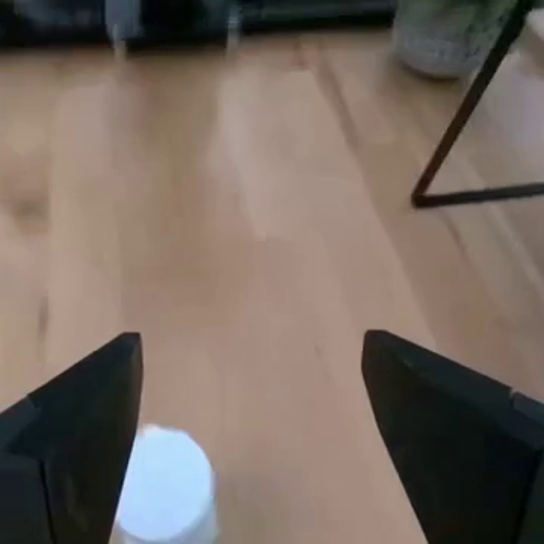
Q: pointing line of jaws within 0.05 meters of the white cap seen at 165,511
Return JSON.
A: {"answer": false}
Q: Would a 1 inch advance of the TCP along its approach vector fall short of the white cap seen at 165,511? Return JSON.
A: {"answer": true}
